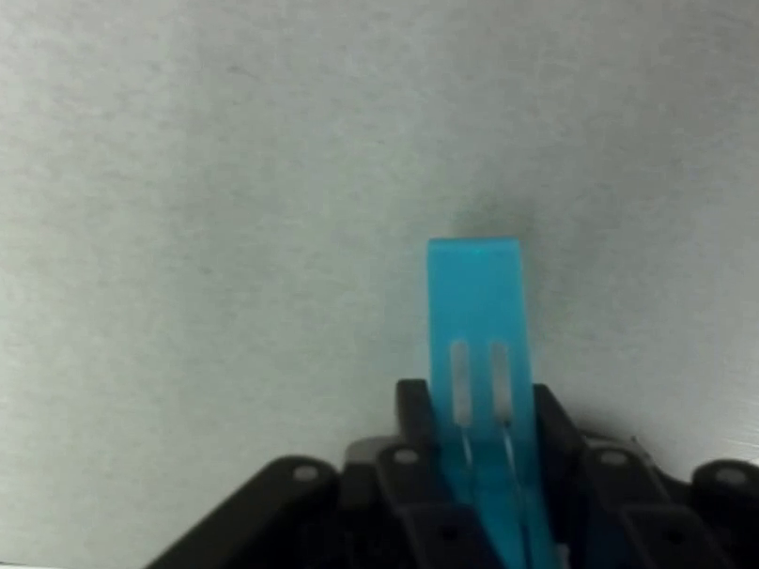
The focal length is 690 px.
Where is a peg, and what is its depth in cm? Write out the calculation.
Pixel: (475, 300)
Edges: (436, 419), (534, 407)
Apparent size = √((534 − 436)² + (419 − 407)²) = 99 px
Actual size ≈ 2.2 cm
Depth = focal length × actual size ÷ apparent size = 690 × 2.2 ÷ 99 = 15.3 cm
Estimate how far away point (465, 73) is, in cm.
18.0
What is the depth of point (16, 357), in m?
0.209
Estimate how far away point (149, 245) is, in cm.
19.5
